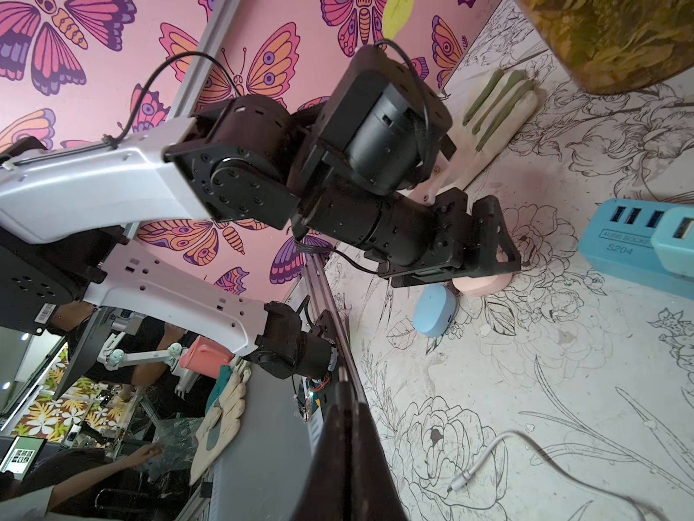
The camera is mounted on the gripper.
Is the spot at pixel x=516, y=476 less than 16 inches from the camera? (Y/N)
Y

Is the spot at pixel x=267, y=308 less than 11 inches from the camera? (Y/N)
N

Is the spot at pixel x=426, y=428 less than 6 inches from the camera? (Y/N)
N

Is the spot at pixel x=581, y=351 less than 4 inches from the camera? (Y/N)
N

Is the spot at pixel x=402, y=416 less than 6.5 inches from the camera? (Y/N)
N

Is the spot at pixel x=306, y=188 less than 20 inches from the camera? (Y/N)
Y

